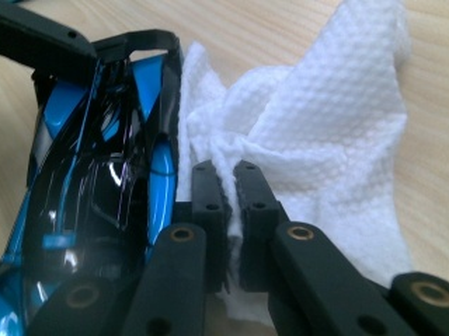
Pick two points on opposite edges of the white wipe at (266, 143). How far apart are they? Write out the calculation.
Actual size ≈ 6.5 cm
Edge pixels: (179, 145), (397, 142)
Apparent size = √((397 − 179)² + (145 − 142)²) = 218 px
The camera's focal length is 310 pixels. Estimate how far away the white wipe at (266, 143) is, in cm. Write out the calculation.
Depth = focal length × actual size ÷ apparent size = 310 × 6.5 ÷ 218 = 9.2 cm
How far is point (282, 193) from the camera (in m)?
0.10
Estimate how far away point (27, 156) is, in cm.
15.8
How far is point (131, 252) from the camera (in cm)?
8.2
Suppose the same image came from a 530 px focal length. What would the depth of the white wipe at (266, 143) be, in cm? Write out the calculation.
Depth = focal length × actual size ÷ apparent size = 530 × 6.5 ÷ 218 = 15.8 cm
